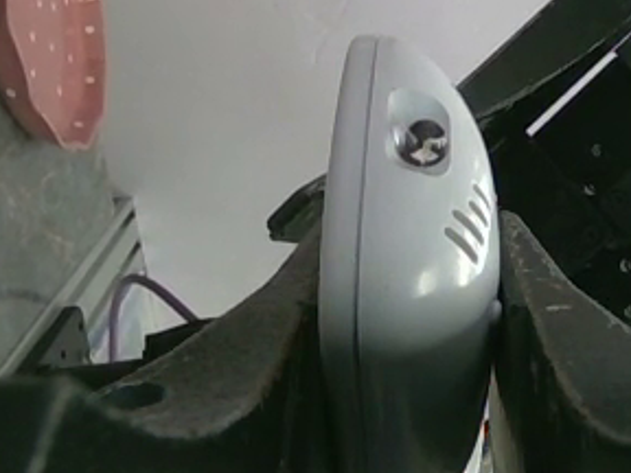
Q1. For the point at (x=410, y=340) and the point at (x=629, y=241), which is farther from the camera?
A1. The point at (x=629, y=241)

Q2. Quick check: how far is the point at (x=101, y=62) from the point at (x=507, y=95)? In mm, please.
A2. 519 millimetres

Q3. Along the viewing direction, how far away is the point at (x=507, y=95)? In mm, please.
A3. 224 millimetres

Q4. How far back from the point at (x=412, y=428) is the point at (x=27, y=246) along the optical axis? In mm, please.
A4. 469 millimetres

